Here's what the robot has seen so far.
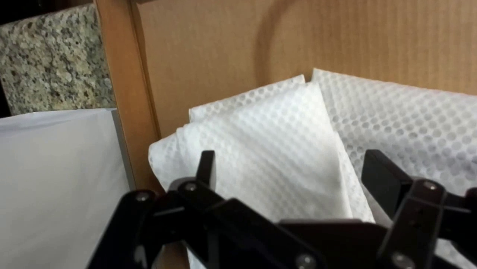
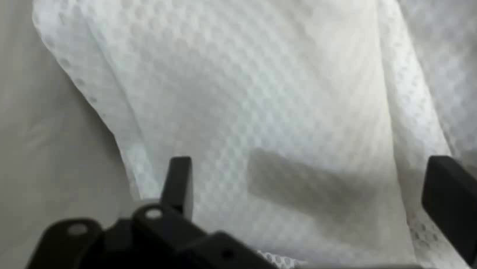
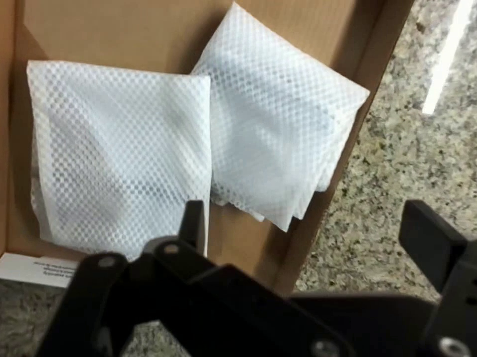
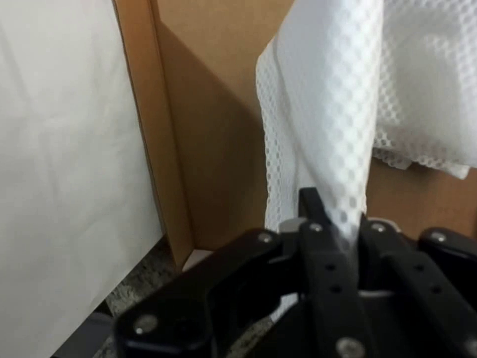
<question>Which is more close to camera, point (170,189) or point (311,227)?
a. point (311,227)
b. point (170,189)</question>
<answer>a. point (311,227)</answer>
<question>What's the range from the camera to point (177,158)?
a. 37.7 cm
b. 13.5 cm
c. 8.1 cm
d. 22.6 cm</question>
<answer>a. 37.7 cm</answer>
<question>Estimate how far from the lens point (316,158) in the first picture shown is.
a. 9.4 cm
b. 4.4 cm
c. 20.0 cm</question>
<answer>c. 20.0 cm</answer>
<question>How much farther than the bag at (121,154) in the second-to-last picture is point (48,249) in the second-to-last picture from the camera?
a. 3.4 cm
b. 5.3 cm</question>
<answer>b. 5.3 cm</answer>
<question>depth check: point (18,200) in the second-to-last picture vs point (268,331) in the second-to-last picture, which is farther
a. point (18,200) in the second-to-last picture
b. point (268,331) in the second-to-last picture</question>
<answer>a. point (18,200) in the second-to-last picture</answer>
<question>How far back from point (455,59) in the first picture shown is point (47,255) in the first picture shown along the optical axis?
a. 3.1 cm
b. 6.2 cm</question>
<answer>a. 3.1 cm</answer>
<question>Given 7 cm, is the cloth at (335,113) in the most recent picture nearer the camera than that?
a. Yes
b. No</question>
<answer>b. No</answer>
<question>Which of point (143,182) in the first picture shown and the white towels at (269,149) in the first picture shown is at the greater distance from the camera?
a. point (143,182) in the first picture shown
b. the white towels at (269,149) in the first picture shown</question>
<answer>a. point (143,182) in the first picture shown</answer>
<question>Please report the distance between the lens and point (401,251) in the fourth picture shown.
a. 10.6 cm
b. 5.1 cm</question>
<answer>a. 10.6 cm</answer>
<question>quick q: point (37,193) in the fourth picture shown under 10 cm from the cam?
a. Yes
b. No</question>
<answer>b. No</answer>
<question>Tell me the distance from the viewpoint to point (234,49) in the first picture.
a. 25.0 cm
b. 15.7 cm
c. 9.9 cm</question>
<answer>a. 25.0 cm</answer>
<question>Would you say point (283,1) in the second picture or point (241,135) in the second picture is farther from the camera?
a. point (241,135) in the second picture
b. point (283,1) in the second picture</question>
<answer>a. point (241,135) in the second picture</answer>
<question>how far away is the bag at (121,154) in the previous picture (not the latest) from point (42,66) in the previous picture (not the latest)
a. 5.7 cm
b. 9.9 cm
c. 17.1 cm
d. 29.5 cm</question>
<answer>b. 9.9 cm</answer>
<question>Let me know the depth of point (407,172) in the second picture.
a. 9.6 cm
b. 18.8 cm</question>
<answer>b. 18.8 cm</answer>
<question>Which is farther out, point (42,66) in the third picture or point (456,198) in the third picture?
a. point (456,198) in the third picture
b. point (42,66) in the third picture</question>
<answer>a. point (456,198) in the third picture</answer>
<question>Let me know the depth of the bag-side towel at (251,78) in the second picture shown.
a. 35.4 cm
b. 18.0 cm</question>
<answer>b. 18.0 cm</answer>
